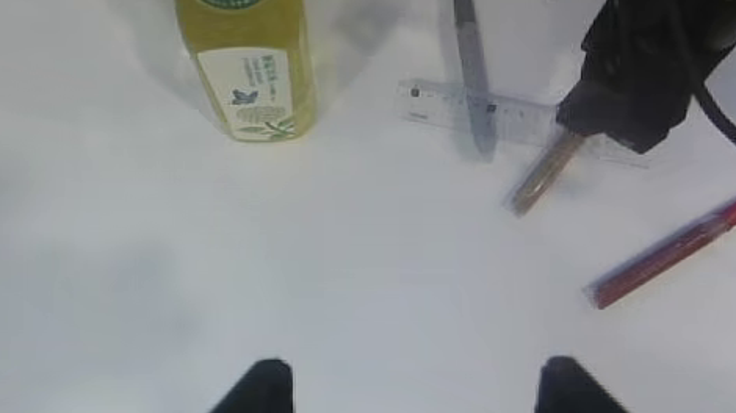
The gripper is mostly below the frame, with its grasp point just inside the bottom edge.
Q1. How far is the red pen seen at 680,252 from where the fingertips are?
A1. 15.5 in

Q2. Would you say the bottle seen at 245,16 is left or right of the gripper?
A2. left

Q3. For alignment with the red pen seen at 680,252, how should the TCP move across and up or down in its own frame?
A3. 6.6 in to the right, 4.9 in down

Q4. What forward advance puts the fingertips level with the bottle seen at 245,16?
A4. 10.5 in

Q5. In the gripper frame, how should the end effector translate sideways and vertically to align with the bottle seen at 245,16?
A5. 3.0 in to the left, 1.1 in up

